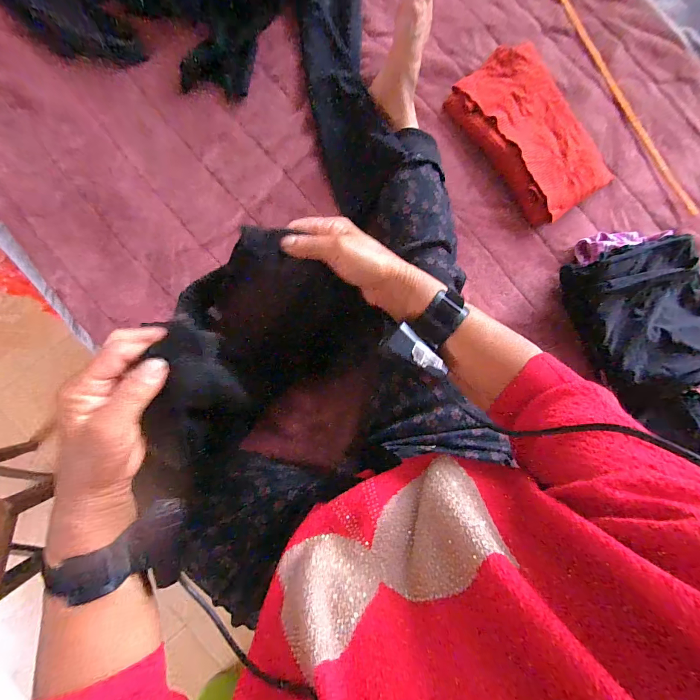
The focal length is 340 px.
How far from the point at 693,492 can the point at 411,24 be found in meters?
0.687

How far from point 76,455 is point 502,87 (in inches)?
32.74

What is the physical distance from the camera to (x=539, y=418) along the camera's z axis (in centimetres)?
30.1

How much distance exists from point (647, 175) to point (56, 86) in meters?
1.110

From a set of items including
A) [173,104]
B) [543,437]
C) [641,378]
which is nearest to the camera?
[543,437]

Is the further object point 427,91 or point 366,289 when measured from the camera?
point 427,91

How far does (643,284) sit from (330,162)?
57.2 centimetres

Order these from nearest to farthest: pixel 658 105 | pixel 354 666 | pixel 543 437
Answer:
pixel 354 666, pixel 543 437, pixel 658 105

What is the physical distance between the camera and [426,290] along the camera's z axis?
329mm

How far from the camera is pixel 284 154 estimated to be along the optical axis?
618 mm

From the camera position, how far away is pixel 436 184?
22.51 inches

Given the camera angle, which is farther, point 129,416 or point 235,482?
point 235,482

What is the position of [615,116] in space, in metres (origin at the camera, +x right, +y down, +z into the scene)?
(0.533, -0.469, 0.688)

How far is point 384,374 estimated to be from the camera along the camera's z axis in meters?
0.538

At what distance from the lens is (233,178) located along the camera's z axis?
2.030 feet

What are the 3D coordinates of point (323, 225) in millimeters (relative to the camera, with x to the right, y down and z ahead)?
(-26, -122, 335)

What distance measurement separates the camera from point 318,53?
0.629 m

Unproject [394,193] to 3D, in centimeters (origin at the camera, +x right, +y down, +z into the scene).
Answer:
(7.4, -25.8, 56.7)

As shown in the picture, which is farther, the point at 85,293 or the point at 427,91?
the point at 427,91

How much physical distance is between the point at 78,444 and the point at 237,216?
484 mm

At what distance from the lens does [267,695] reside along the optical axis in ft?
0.851

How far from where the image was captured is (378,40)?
2.104 ft

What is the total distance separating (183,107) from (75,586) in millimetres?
709
